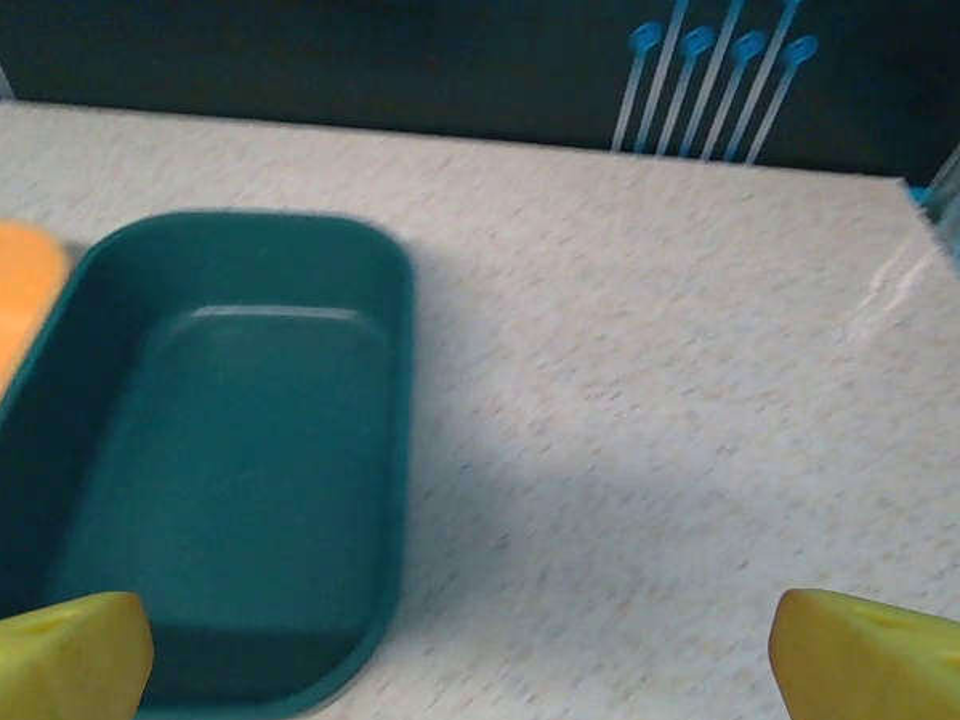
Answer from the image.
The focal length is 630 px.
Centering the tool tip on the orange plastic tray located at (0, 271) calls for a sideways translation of 24.3cm left.
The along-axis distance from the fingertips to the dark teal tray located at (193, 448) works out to 19.8cm.
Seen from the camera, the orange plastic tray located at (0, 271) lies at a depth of 33.2cm.
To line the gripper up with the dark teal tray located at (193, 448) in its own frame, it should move 13.0cm left and 9.1cm down.
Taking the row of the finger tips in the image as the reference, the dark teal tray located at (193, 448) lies above it.
